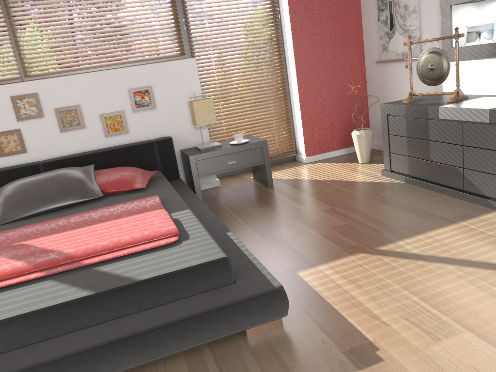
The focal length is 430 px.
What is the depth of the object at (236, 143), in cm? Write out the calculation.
Opposite edges: (229, 143), (249, 140)
Actual size ≈ 17.8 cm
Size in pixels = √((249 − 229)² + (143 − 140)²) = 20 px
Distance from the camera = focal length × actual size / size in pixels = 430 × 17.8 / 20 = 382.7 cm
